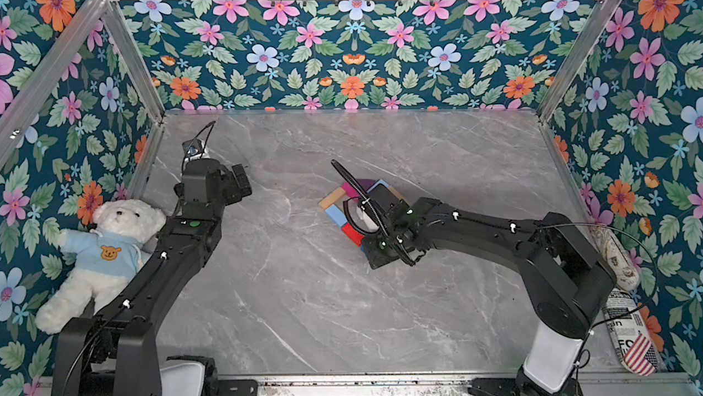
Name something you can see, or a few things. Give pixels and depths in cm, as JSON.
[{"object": "wooden block", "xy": [324, 204], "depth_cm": 100.7}, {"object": "printed drink can", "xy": [634, 336], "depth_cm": 79.6}, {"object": "white teddy bear blue shirt", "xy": [104, 254], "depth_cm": 84.9}]
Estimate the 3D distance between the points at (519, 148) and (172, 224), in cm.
93.6
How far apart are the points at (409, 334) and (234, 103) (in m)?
0.805
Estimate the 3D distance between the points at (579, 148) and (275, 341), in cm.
93.0
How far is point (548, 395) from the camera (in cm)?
63.4
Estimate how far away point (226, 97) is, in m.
1.222
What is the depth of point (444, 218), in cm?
62.3
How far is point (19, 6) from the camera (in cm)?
73.3
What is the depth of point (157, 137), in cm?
120.3
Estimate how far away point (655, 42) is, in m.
0.848
